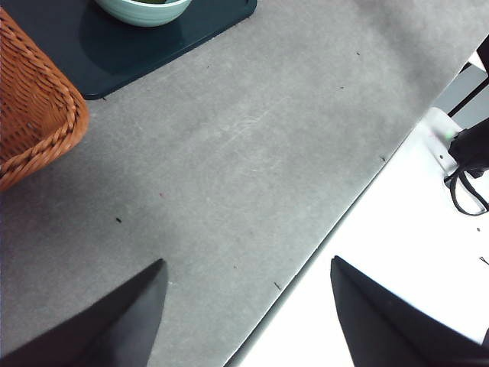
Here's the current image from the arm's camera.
### Moving the bowl at <136, 13> away from the photo's centre by pulling: which side is the puller on, left or right?
a. left
b. right
a.

### Suppose a robot must pull the basket at <43, 110>, not push it, so it lines up with the image centre. Which side of the basket at <43, 110> should the gripper hold, right or left?
a. left
b. right
b.

